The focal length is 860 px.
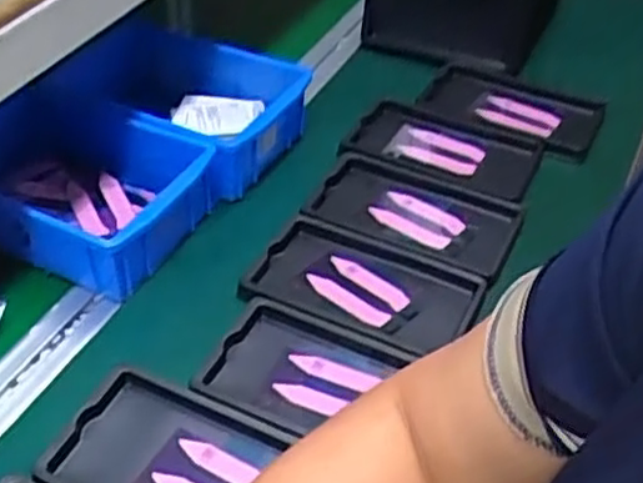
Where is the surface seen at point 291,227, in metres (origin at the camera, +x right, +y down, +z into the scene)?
(-0.023, -0.011, 0.662)

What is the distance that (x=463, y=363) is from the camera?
385mm

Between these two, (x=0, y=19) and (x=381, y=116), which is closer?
(x=0, y=19)

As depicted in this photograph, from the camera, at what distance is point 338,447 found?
15.43 inches

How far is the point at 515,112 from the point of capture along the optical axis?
804mm

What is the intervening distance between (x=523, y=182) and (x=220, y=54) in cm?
29.8

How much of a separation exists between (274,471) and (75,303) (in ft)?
0.921

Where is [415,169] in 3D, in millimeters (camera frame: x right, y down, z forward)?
(80, -62, 737)

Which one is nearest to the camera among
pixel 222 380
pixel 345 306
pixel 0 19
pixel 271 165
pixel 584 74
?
pixel 0 19

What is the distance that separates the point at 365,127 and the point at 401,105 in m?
0.051

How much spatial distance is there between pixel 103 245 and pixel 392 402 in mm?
267

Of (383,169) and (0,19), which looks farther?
(383,169)

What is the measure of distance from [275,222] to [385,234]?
0.087 metres

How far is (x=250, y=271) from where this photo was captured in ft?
2.037

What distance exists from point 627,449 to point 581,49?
61.1 cm

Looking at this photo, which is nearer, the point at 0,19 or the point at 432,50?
the point at 0,19

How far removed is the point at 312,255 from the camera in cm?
65.2

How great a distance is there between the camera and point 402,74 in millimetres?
832

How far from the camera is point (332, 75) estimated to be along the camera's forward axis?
86.5 cm

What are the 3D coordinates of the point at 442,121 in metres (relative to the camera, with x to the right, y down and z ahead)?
(0.111, -0.110, 0.791)

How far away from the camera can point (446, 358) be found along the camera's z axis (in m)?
0.399

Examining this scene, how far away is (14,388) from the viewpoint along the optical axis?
556 mm

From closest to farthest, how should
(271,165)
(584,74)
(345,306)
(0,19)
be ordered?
(0,19) < (345,306) < (271,165) < (584,74)
